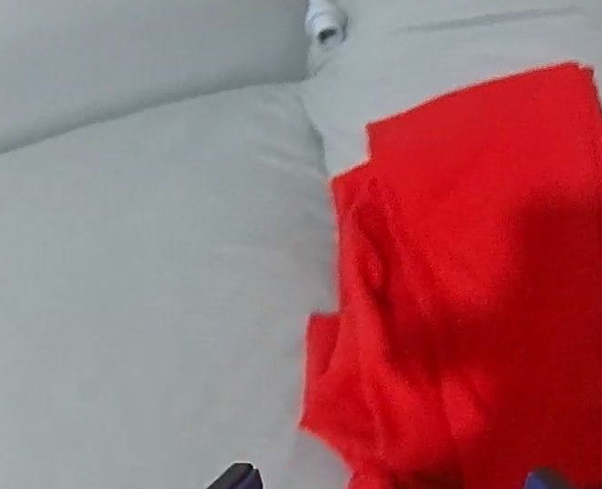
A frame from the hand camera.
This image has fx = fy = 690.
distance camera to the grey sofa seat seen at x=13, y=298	0.475 m.
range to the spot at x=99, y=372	0.422 m.
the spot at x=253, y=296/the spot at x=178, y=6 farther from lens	The spot at x=178, y=6.
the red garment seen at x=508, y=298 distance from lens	0.367 m.
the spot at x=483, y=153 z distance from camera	0.428 m.
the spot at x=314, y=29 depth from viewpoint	0.601 m.
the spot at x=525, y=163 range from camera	0.410 m.
